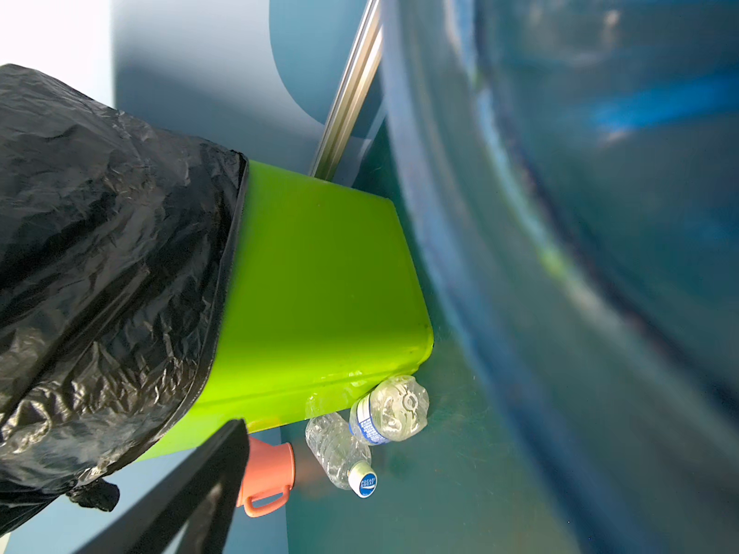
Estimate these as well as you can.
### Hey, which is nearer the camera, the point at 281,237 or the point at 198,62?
The point at 281,237

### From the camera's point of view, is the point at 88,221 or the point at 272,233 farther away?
The point at 272,233

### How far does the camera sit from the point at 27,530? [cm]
70.3 centimetres

